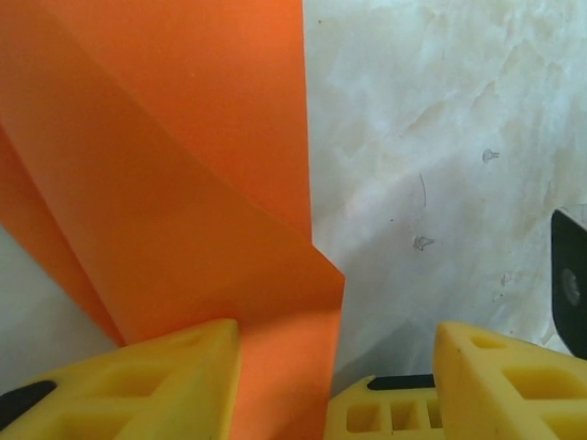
Prompt: Is the orange sheet at (161, 152) at a distance of less than 3.1 centimeters from the tips of the gripper fingers?
[A] Yes
[B] No
Response: [B] No

